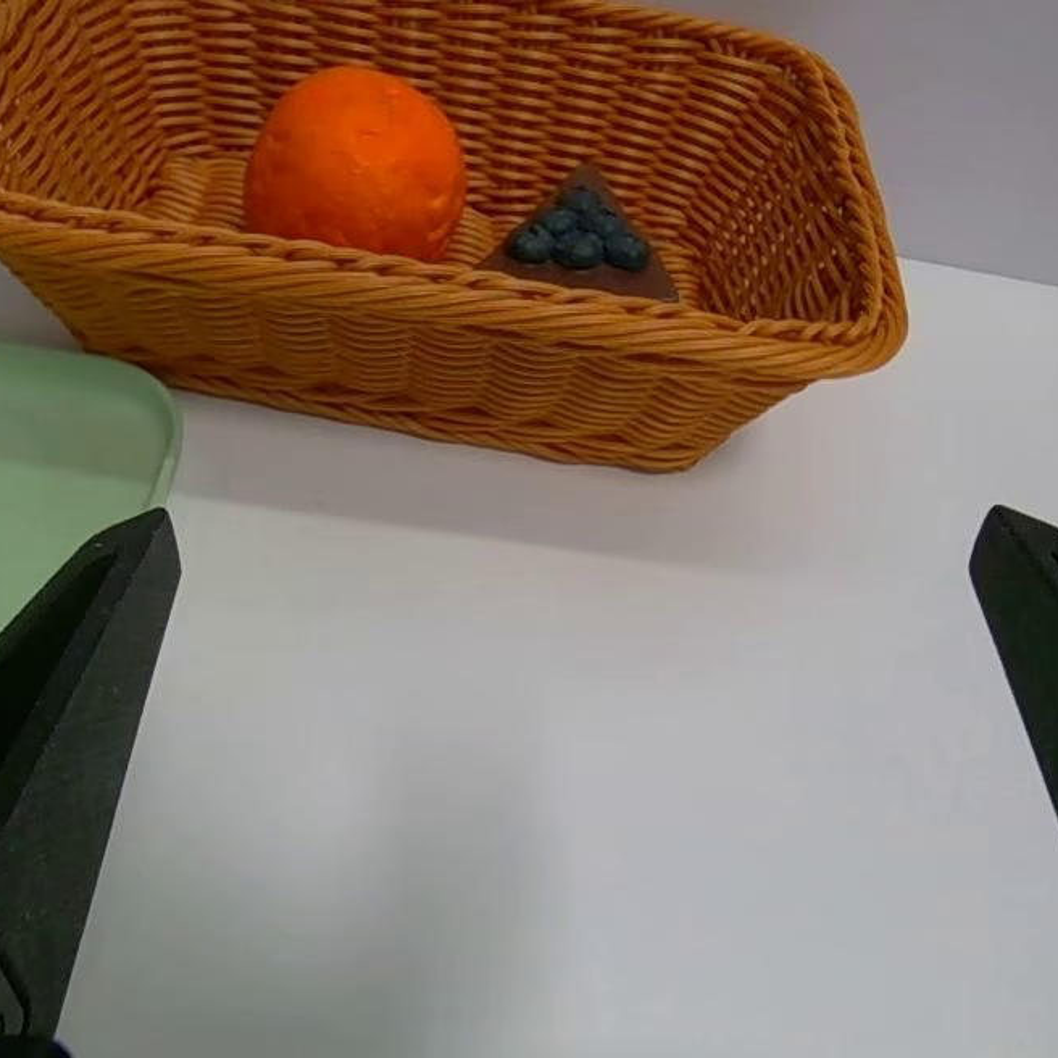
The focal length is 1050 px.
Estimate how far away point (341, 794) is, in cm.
28.5
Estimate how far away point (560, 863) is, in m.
0.283
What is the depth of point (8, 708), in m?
0.095
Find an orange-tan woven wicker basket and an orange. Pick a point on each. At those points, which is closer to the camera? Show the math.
Orange-tan woven wicker basket: pixel (74, 131), depth ≈ 37.2 cm
Orange: pixel (354, 179), depth ≈ 33.3 cm
Depths: 33.3 < 37.2
Answer: orange
